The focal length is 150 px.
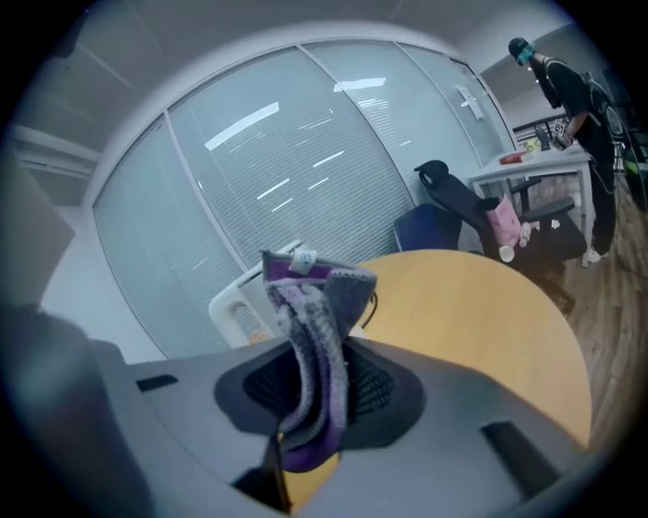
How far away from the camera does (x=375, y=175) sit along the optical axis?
32.68 inches

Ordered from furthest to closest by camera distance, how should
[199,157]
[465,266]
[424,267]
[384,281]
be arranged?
[199,157] > [384,281] > [424,267] > [465,266]

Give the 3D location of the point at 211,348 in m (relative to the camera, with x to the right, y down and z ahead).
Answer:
(-0.766, 0.604, 0.793)

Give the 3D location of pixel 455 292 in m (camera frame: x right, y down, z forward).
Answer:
(0.291, 0.078, 0.279)

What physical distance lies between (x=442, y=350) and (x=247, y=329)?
0.951 m

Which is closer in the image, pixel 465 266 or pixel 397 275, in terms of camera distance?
pixel 465 266

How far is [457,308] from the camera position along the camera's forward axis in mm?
245

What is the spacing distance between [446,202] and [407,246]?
31.0 centimetres

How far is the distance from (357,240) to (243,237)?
63.6 cm

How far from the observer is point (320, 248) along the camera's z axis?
2.740ft

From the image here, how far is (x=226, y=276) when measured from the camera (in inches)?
30.06

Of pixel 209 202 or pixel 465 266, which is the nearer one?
pixel 465 266

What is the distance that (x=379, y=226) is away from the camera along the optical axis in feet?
2.881

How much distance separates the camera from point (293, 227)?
31.37 inches

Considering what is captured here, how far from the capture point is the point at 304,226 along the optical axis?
31.72 inches

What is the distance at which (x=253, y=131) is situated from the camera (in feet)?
2.218

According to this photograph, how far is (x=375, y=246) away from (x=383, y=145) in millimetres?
656

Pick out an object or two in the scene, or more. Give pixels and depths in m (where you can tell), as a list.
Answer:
- kettle (244, 298): 0.198 m
- cloth (315, 345)
